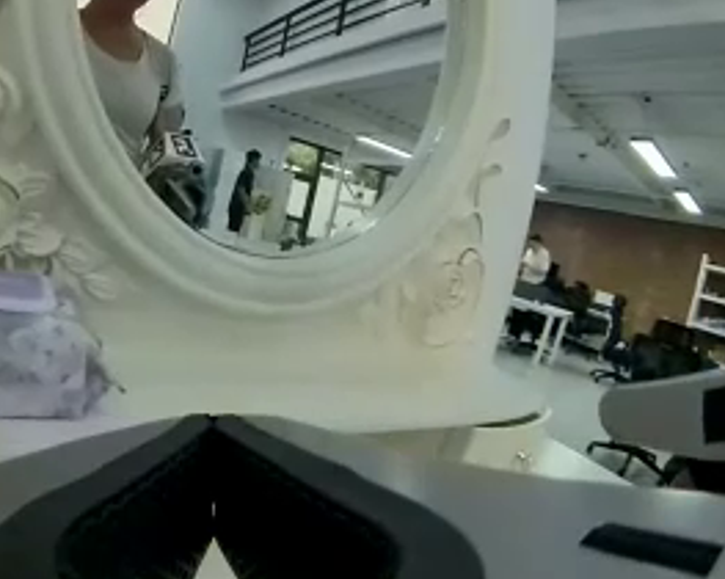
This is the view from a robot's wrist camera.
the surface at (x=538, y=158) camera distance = 70.3cm
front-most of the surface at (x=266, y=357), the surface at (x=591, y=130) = The surface at (x=266, y=357)
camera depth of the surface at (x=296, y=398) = 34.1cm
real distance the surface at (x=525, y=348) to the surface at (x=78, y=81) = 646.5cm
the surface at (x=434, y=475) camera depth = 9.1cm
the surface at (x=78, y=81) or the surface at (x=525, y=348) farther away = The surface at (x=525, y=348)
